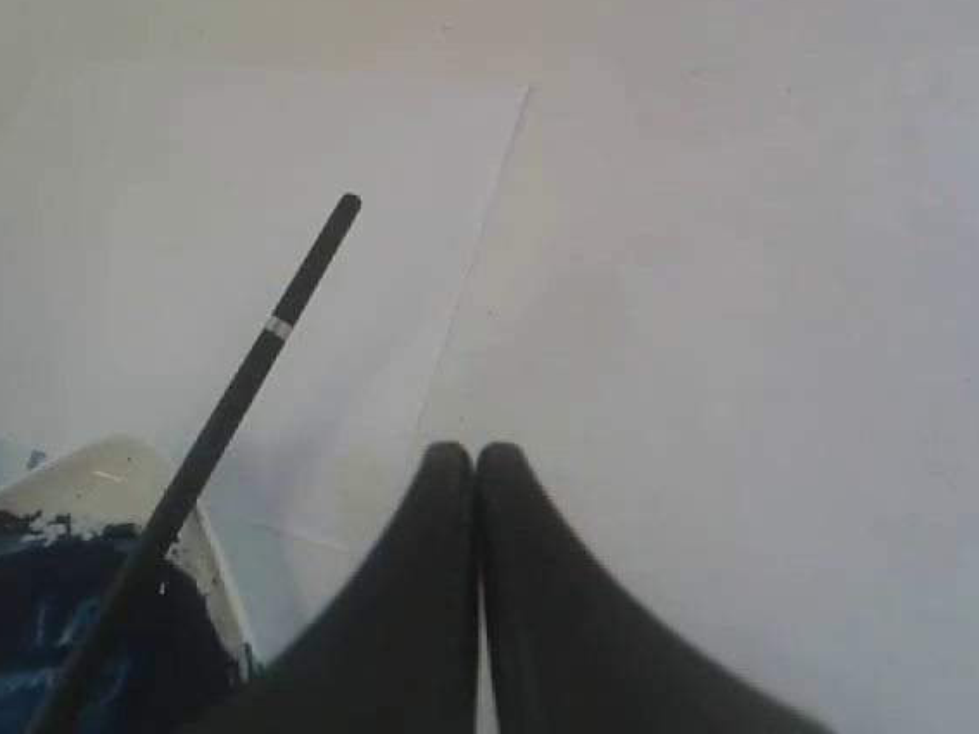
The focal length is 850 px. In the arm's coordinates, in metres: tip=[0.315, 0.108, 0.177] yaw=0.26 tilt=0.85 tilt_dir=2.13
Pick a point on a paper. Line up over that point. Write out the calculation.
Paper: at (101, 284)
Spot straight below the gripper: (622, 621)
Error right in the image ≈ -0.236 m
Error up in the image ≈ 0.152 m
Image right, in the arm's axes = (cos(yaw), sin(yaw)) = (cos(0.26), sin(0.26)) = (0.966, 0.257)
Image up, in the arm's axes = (-sin(yaw), cos(yaw)) = (-0.257, 0.966)
Move = error right * image right + error up * image up = -0.236 * (0.966, 0.257) + 0.152 * (-0.257, 0.966) = (-0.267, 0.086) m
Target = tip + move = (0.315, 0.108) + (-0.267, 0.086) = (0.048, 0.194) m
Distance to move = sqrt((-0.267)^2 + 0.086^2) = 0.281 m
Lined up already (within 0.02 m)? 0.281 >= 0.02, so no
